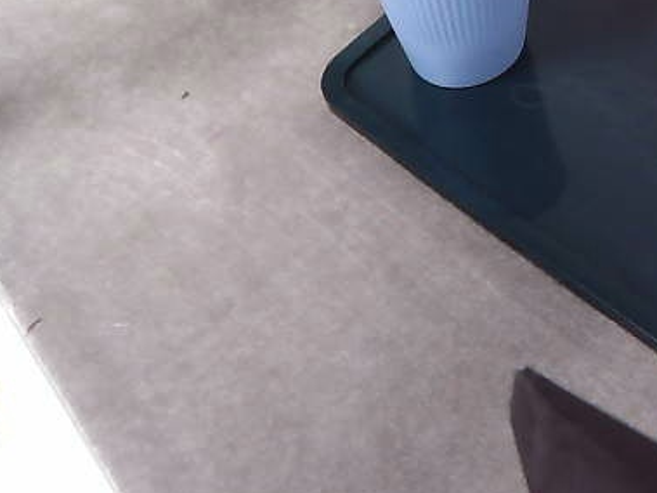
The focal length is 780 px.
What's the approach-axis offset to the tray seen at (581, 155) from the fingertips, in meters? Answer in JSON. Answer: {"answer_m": 0.223}
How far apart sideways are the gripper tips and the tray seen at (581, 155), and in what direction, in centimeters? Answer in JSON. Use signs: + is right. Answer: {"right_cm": 14.3}
